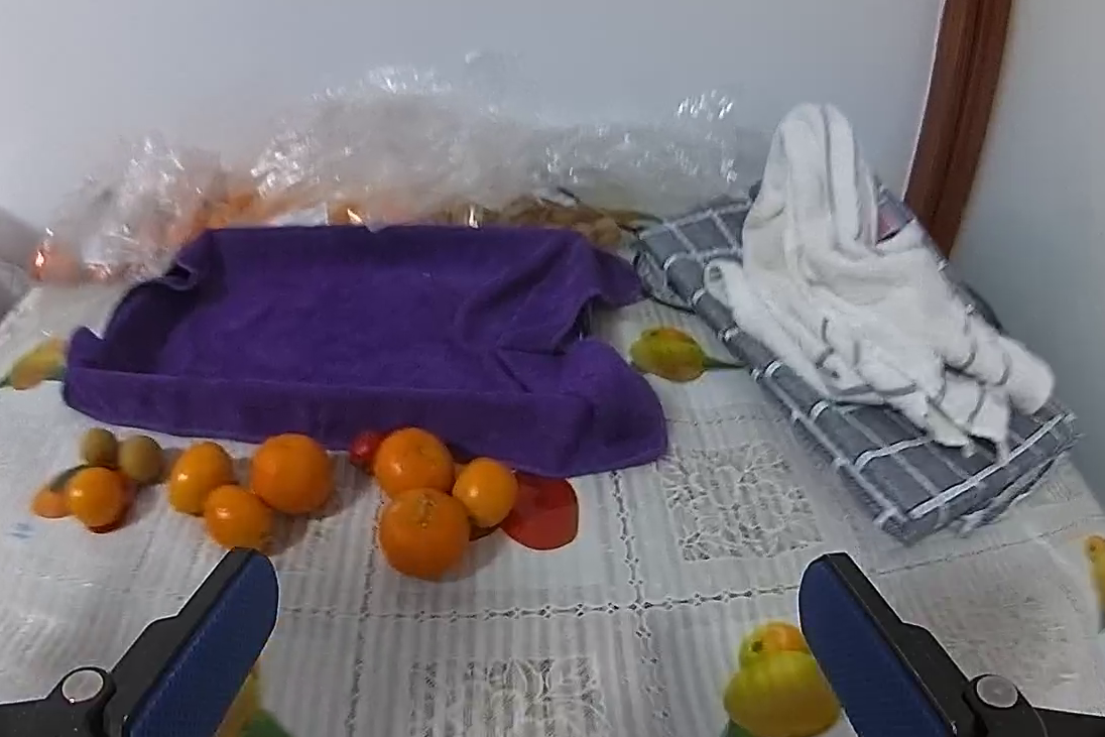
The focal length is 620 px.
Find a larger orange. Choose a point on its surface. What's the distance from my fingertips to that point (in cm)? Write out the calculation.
Where the fingertips would meet: at (542, 549), depth ~ 12.9 cm
Larger orange: at (410, 458), depth ~ 28.9 cm
Ahead = object depth - fingertip depth = 28.9 - 12.9 = 16.0 cm
Right of the fingertips ~ -6.1 cm
Down from the fingertips ~ 0.2 cm
Distance = sqrt(ahead**2 + right**2 + down**2) = sqrt(16.0**2 + (-6.1)**2 + 0.2**2) = 17.1 cm
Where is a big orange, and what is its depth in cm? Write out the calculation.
Location: (421, 526)
Edges: (378, 533), (469, 533)
Size in the image = 469 - 378 = 91 px
Actual size ~ 4.0 cm
Depth = focal length * actual size / size in the image = 620 * 4.0 / 91 = 27.3 cm
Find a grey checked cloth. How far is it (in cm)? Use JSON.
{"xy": [914, 485], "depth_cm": 27.7}
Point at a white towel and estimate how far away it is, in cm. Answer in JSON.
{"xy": [858, 313], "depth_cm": 33.7}
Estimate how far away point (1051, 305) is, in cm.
42.7
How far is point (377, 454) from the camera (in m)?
0.29
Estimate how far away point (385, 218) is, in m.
0.48
